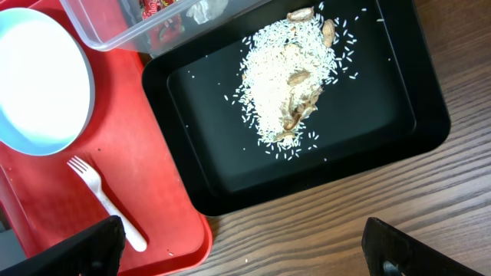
Query: The red tray at x=51, y=206, relative to the gripper: left side or right side?
Result: left
Query: Is the black tray at x=380, y=119 left or right of the gripper, and by how much?
Result: right: 14.8 cm
Query: Along the approach axis only, how far from the fingertips to the red tray at x=51, y=206?
Result: 21.7 cm
